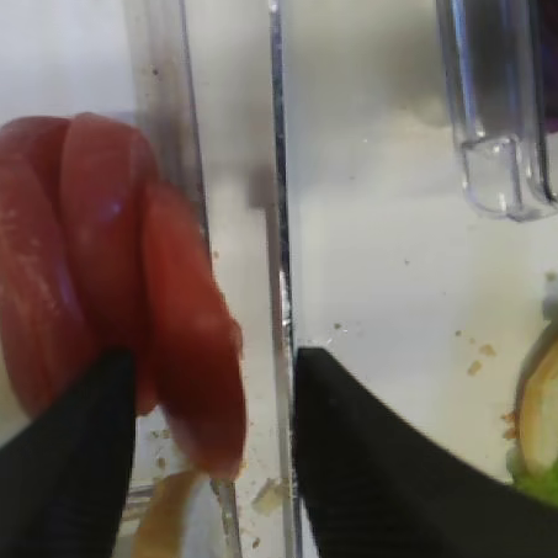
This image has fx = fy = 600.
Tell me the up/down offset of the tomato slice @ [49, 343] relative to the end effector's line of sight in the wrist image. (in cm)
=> up by 1.0
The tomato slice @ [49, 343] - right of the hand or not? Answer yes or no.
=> No
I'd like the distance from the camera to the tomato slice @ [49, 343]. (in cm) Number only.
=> 12.0
